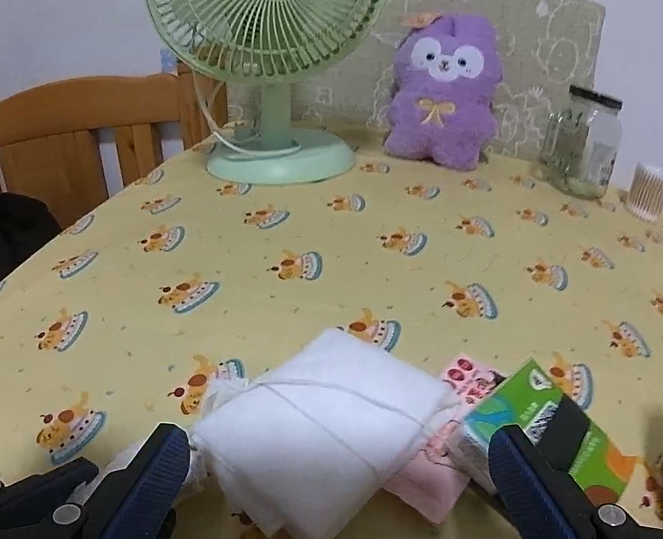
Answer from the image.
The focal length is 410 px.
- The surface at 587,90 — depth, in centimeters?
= 38.6
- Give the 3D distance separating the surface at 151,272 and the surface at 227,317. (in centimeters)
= 8.2
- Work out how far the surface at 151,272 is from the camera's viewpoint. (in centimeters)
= 27.1
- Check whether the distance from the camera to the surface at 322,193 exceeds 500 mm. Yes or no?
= No.
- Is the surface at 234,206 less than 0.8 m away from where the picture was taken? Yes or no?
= Yes.
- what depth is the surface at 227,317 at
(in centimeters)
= 23.2
